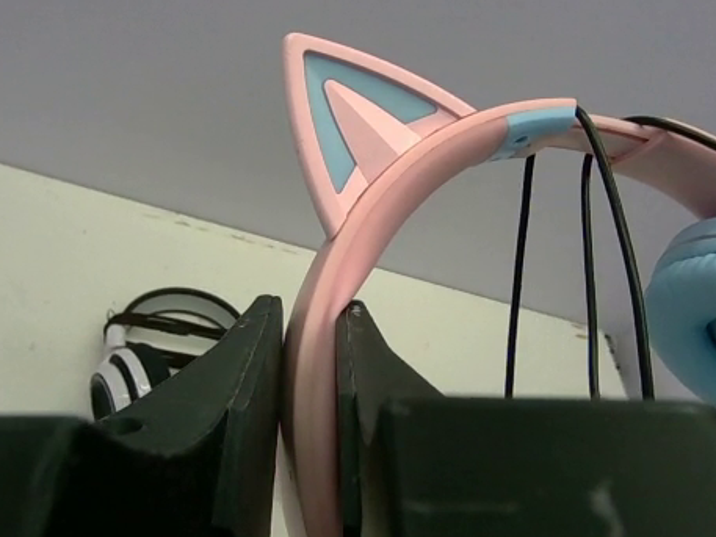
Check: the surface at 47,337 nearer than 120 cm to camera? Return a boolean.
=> true
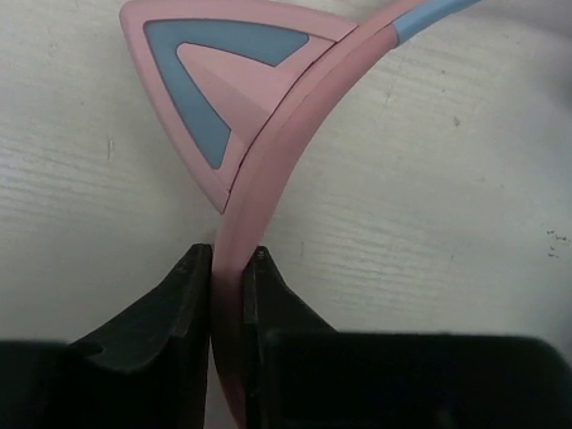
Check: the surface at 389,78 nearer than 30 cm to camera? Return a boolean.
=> true
